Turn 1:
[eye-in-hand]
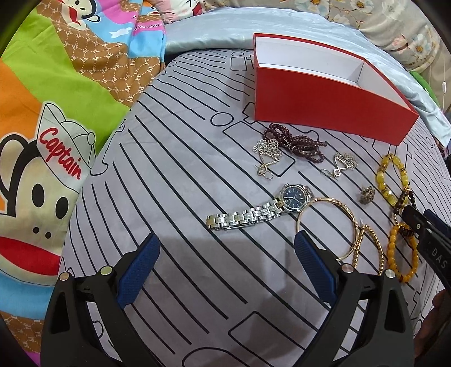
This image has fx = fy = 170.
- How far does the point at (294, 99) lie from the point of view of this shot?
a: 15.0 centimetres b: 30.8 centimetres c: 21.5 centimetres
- a
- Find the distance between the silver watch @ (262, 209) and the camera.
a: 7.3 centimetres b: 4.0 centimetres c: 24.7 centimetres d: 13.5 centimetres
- d
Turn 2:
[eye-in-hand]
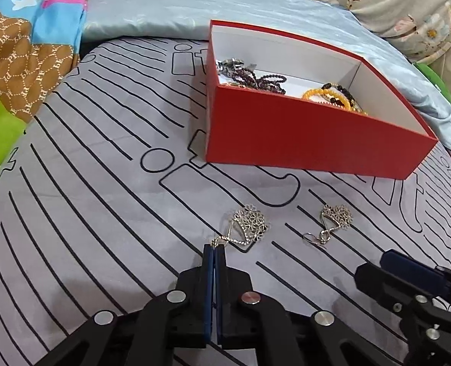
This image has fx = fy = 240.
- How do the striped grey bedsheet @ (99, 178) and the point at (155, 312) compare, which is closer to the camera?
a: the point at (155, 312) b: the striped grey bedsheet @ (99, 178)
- a
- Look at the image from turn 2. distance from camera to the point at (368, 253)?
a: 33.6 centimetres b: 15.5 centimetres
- b
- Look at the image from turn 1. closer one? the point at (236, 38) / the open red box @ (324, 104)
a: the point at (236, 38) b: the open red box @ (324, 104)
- b
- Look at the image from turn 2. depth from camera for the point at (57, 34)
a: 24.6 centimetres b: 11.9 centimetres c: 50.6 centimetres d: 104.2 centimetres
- a
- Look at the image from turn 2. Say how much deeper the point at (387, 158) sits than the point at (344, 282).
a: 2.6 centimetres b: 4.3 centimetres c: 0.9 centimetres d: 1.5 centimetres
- b
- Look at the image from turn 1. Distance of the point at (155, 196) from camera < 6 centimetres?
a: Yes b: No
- b
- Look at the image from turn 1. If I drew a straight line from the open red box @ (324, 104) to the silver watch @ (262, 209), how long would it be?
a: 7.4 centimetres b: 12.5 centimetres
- b
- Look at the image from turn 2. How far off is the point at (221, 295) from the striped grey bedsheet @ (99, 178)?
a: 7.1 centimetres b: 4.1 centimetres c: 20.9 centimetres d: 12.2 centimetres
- d
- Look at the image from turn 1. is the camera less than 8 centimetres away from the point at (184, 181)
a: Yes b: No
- b
